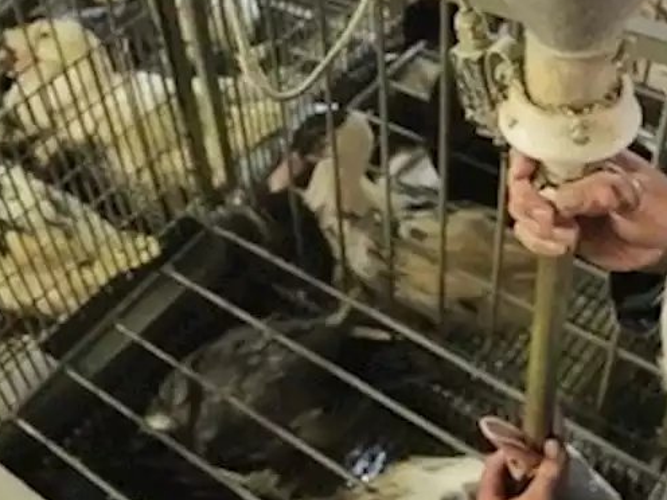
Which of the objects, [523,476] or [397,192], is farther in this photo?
[397,192]

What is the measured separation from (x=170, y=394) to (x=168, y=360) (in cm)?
5

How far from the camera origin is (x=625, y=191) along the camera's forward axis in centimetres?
105

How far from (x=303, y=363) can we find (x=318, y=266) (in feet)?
0.87

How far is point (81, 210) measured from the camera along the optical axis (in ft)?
5.56

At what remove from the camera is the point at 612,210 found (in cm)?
105

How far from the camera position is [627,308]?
1209 millimetres

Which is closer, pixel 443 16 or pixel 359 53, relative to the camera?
pixel 443 16

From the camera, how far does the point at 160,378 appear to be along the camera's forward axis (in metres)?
1.72

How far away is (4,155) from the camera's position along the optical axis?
1.64 metres

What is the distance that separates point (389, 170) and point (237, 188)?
1.06 ft

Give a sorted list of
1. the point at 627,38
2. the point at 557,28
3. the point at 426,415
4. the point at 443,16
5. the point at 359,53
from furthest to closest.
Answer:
the point at 359,53, the point at 426,415, the point at 443,16, the point at 627,38, the point at 557,28

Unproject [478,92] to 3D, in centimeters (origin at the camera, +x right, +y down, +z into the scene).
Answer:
(10, -11, 87)

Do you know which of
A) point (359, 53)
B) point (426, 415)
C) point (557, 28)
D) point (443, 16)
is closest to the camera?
point (557, 28)

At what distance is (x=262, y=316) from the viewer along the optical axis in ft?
5.86

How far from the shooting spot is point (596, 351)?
1.68 metres

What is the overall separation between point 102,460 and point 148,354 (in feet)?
0.61

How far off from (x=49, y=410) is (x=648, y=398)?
81 centimetres

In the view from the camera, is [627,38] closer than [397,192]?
Yes

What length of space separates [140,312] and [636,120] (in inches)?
41.7

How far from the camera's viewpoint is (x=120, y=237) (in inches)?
67.8

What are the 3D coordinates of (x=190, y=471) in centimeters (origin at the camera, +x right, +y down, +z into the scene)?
(-18, 28, 155)

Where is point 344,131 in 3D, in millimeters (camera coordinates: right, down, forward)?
(14, -163, 1701)
